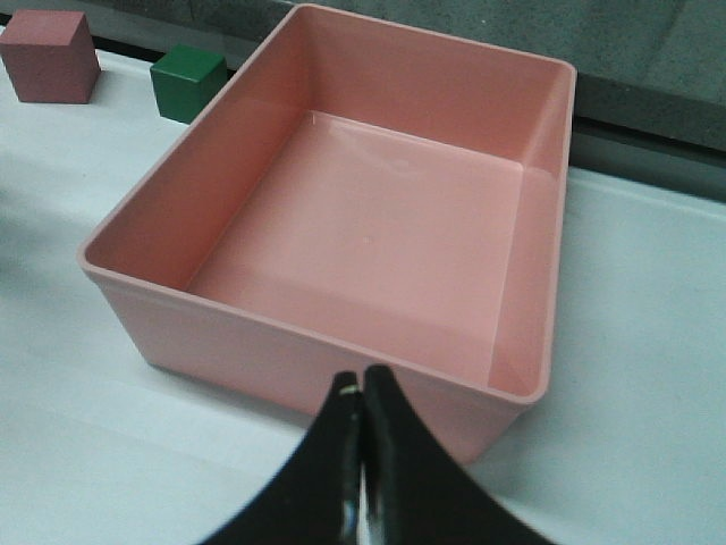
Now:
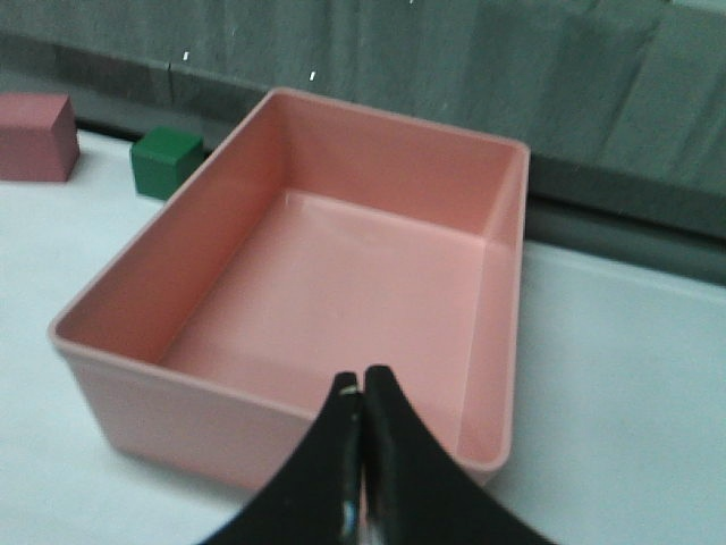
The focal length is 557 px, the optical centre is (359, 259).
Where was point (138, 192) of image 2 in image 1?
[162, 113]
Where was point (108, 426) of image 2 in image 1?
[141, 349]
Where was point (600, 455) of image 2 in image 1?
[635, 387]
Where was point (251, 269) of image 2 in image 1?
[278, 195]
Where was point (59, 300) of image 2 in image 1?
[87, 224]
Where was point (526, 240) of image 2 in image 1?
[571, 165]
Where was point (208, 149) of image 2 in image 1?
[231, 68]
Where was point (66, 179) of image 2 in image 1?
[87, 100]
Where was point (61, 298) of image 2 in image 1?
[89, 222]
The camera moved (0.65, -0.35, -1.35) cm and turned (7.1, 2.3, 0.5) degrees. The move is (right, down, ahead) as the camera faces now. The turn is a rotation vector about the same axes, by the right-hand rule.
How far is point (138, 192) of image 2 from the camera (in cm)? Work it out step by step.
In image 1: (162, 113)
Lens distortion: small
With the camera's turn undone = (162, 113) rotated by (-7.1, -2.3, -0.5) degrees = (141, 185)
Shift in y = 185 - 192 = -7 px, too small to triangulate
Depth by eye ≈ 53.9 cm
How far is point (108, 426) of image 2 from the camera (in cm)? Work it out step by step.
In image 1: (141, 349)
Lens distortion: small
With the camera's turn undone = (141, 349) rotated by (-7.1, -2.3, -0.5) degrees = (109, 426)
Shift in x = 109 - 108 = 1 px, too small to triangulate
Depth by eye ≈ 32.9 cm
